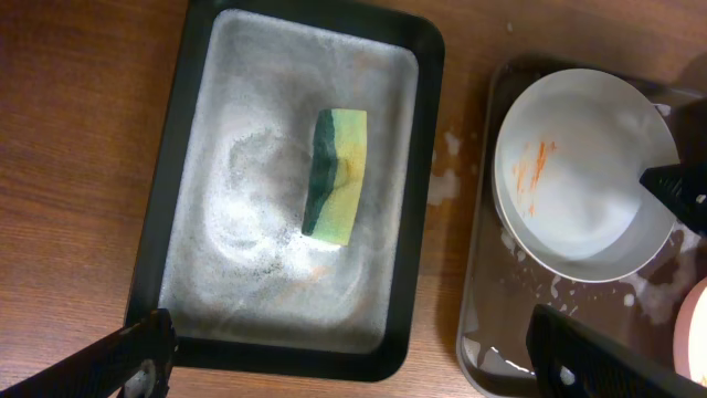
Q: How big is the sideways gap from the hand to the sponge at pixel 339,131, and which way? Tell me briefly.
A: 9 millimeters left, approximately.
Q: How far forward of the tool tip is the sponge, along the tool axis? Tell me briefly.
A: About 168 millimeters along the axis.
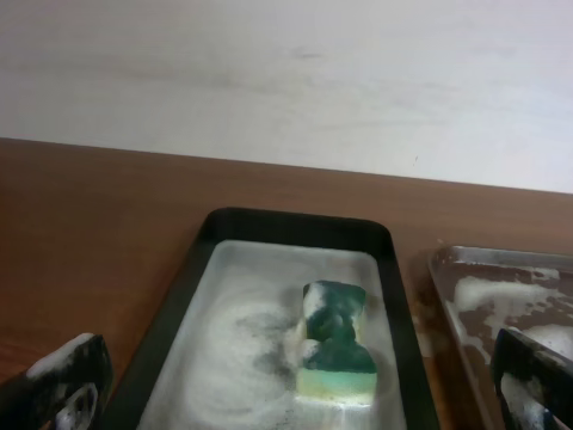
Q: How big is the sideways gap from the hand to the white foam at pixel 556,336, and which way? Tell me briefly.
A: 224 millimeters right, approximately.
Q: How far forward of the tool tip is the white foam at pixel 556,336, along the tool axis? Tell me briefly.
A: About 188 millimeters along the axis.
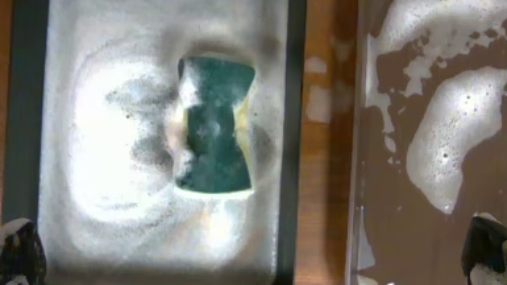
Q: How big is the sideways gap from the hand to the sponge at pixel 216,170, and which way? Tell me briefly.
A: 25 millimeters left, approximately.
Q: How far forward of the tool tip is the sponge, along the tool axis? Tell me briefly.
A: About 158 millimeters along the axis.
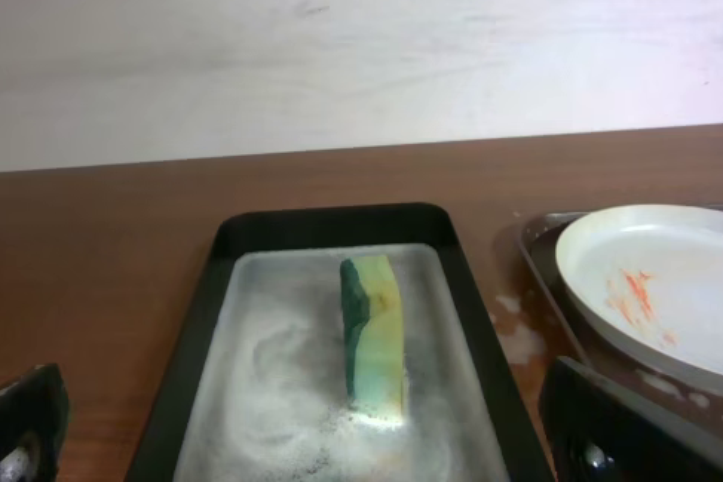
Q: How big is the sideways gap from the hand to the smeared plate at pixel 670,267, and which way? Tell me briefly.
A: 272 millimeters right, approximately.
Q: How far forward of the tool tip is the smeared plate at pixel 670,267, along the tool axis? Tell me briefly.
A: About 233 millimeters along the axis.
